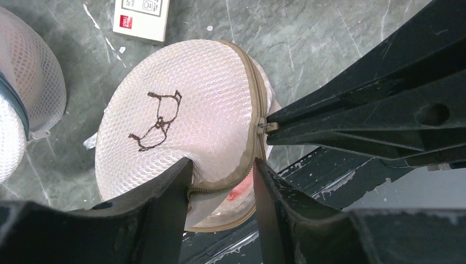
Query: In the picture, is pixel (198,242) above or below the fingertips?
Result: Below
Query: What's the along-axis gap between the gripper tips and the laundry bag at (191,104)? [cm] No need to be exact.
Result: 4 cm
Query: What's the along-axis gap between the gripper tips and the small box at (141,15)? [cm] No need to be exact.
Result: 18 cm
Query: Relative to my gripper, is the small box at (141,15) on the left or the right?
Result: Left
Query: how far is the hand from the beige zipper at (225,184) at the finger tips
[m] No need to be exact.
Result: 0.02 m
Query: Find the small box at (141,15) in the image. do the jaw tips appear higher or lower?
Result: Lower
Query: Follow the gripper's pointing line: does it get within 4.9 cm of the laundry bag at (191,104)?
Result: Yes
